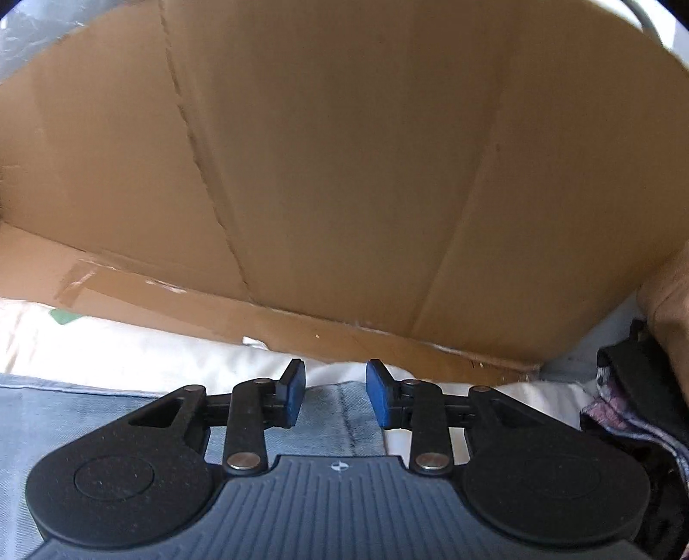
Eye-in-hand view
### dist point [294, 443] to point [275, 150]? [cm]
Approximately 12.9 centimetres

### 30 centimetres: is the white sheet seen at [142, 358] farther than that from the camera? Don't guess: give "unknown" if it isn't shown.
No

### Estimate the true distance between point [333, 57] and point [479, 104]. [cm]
Approximately 5.0 centimetres

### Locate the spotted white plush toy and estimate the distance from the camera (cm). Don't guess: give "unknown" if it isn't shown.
unknown

